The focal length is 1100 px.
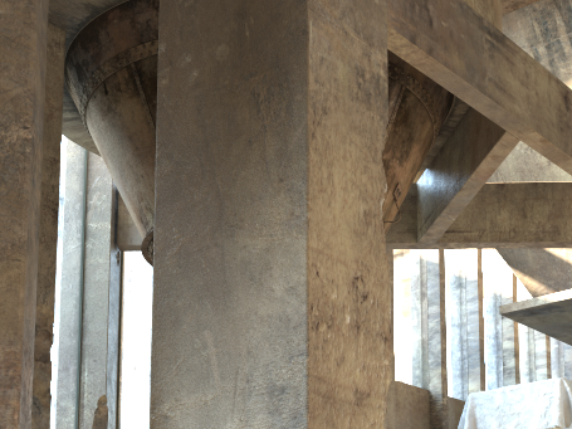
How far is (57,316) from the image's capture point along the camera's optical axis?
45.5 meters

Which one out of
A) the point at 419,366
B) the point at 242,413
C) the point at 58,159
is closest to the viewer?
the point at 242,413

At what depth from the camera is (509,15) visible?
1440 centimetres

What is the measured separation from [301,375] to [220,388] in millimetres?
525

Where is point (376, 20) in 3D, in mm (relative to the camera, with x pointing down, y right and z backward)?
(-987, 484, -6125)

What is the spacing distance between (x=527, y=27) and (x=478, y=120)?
4.84 meters

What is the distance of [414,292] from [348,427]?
1884 inches

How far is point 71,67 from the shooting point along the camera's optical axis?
31.7 feet

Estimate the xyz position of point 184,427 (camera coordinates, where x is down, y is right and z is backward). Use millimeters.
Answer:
(1038, -513, -5481)

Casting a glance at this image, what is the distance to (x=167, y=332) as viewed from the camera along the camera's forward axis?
18.9ft

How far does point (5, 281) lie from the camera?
18.9 feet

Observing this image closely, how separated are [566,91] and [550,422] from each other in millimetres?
4743

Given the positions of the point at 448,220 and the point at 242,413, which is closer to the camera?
the point at 242,413

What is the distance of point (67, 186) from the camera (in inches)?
1530

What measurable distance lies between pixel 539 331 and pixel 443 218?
18.8 ft

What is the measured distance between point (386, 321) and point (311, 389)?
72 centimetres

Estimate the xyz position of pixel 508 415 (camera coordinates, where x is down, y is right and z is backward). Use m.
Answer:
(2.42, 2.73, -13.34)

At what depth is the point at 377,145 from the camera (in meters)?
5.86

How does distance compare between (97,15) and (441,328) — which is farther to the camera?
(441,328)

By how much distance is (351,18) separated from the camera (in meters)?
5.96

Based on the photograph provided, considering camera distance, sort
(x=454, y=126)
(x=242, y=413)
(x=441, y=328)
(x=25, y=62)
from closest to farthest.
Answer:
1. (x=242, y=413)
2. (x=25, y=62)
3. (x=454, y=126)
4. (x=441, y=328)

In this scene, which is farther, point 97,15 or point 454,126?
point 454,126

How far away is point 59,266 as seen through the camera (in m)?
46.5
